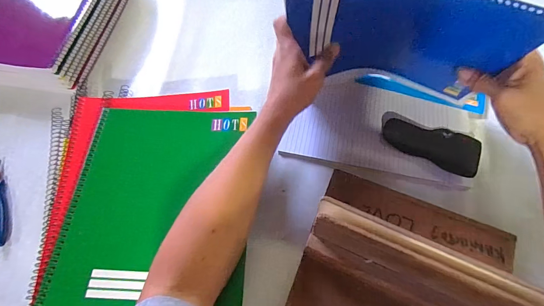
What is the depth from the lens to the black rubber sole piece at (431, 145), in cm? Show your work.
Edges: (380, 130), (480, 160)
Real size parallel to the image plane ≈ 13.7 cm
Apparent size = √((480 - 380)² + (160 - 130)²) = 104 px
Focal length ≈ 320 px
Depth = focal length · real size / apparent size = 320 · 13.7 / 104 = 42.2 cm
